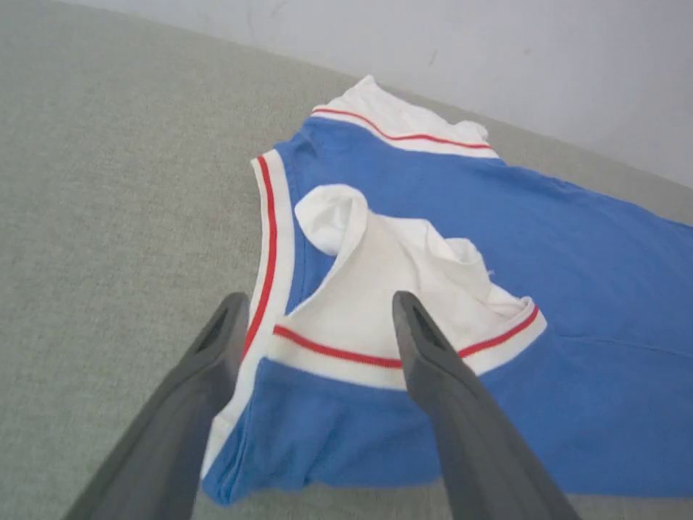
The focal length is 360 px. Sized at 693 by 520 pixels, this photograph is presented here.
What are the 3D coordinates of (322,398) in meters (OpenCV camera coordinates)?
(-0.011, 0.061, 0.157)

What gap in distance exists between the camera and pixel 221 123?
0.885ft

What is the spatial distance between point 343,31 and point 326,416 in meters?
0.519

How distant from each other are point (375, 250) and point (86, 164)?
0.614 feet

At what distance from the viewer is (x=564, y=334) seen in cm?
23.6

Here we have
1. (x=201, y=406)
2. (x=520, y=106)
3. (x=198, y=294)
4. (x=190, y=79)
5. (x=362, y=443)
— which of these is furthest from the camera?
(x=520, y=106)

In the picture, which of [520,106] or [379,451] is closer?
[379,451]

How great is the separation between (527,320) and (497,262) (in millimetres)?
62

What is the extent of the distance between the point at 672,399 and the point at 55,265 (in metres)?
0.382

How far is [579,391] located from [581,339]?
0.120 ft

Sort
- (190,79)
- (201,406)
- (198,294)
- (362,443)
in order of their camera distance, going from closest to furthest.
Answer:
(201,406) < (362,443) < (198,294) < (190,79)

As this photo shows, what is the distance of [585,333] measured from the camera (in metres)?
0.243

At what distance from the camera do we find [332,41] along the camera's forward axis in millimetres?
506

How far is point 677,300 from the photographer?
0.293 m

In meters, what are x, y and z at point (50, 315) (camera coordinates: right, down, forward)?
(-0.138, 0.026, 0.158)

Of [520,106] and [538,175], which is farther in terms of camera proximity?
[520,106]

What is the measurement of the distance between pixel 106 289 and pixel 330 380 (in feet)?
0.390

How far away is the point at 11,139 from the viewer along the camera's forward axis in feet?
0.687

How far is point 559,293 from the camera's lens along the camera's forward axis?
0.840 feet

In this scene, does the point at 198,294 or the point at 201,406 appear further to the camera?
the point at 198,294

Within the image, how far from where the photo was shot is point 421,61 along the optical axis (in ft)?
1.724

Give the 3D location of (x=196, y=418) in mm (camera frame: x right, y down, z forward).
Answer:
(-30, 32, 70)

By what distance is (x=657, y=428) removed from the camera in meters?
0.224
